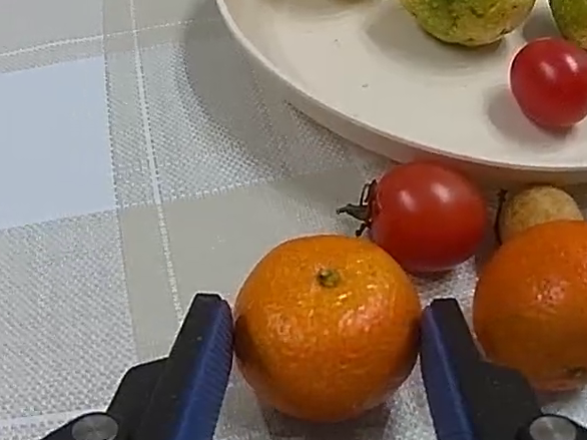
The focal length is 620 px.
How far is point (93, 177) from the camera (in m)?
0.180
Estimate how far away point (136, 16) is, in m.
0.239
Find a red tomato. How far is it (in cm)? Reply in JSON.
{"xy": [552, 74], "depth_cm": 18.7}
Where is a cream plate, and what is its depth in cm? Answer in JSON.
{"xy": [352, 60], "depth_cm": 22.1}
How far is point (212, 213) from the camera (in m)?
0.174
